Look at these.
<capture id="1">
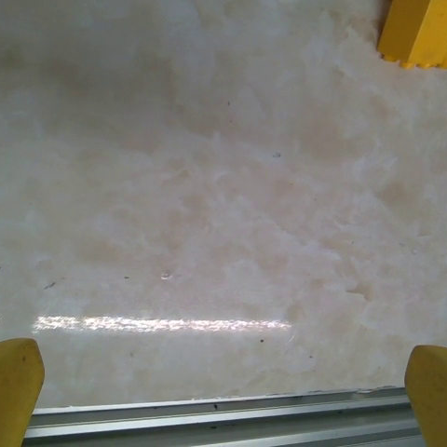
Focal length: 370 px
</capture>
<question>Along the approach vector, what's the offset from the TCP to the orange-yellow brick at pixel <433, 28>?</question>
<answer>0.192m</answer>
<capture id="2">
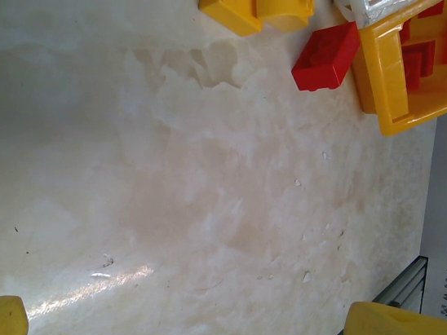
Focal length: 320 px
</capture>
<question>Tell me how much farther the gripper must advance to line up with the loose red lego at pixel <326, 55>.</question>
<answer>0.183m</answer>
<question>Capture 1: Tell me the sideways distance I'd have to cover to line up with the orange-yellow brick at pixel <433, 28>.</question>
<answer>Right: 0.131m</answer>
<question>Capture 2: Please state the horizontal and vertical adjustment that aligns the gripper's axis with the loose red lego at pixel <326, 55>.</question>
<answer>Right: 0.101m, up: 0.064m</answer>
